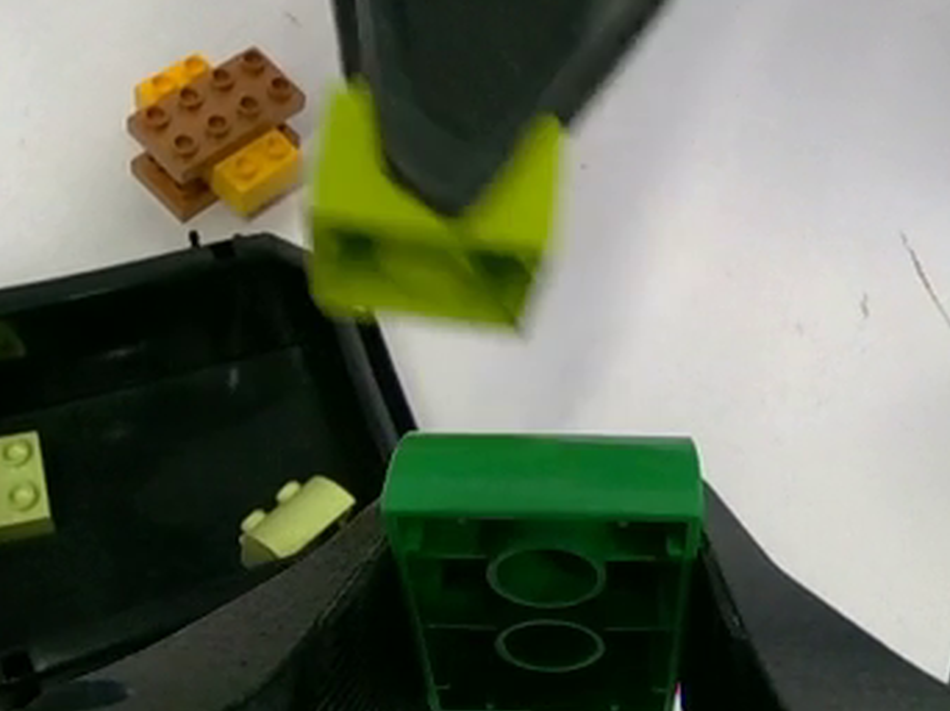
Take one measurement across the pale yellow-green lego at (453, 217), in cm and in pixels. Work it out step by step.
Physical size ≈ 3.0 cm
Edges: (309, 193), (552, 235)
Size in the image = √((552 - 309)² + (235 - 193)²) = 247 px
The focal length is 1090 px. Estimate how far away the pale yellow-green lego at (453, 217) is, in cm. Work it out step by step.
Distance from the camera = focal length × physical size / size in the image = 1090 × 3.0 / 247 = 13.2 cm
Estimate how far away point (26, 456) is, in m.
0.37
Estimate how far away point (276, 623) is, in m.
0.09
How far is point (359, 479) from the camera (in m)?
0.41
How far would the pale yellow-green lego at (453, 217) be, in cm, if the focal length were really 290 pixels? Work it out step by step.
Distance from the camera = focal length × physical size / size in the image = 290 × 3.0 / 247 = 3.5 cm
